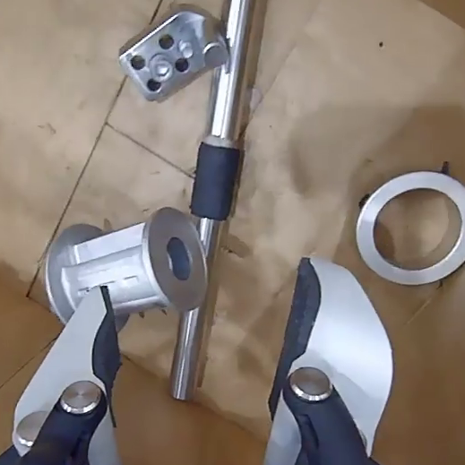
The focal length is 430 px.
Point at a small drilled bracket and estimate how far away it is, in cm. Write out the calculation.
Location: (182, 46)
Edges: (129, 77), (220, 24)
Size in the image = √((220 - 129)² + (77 - 24)²) = 105 px
Actual size ≈ 4.5 cm
Depth = focal length · actual size / size in the image = 430 · 4.5 / 105 = 18.4 cm
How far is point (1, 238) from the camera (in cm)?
24.9
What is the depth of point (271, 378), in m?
0.244
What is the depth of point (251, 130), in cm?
20.0
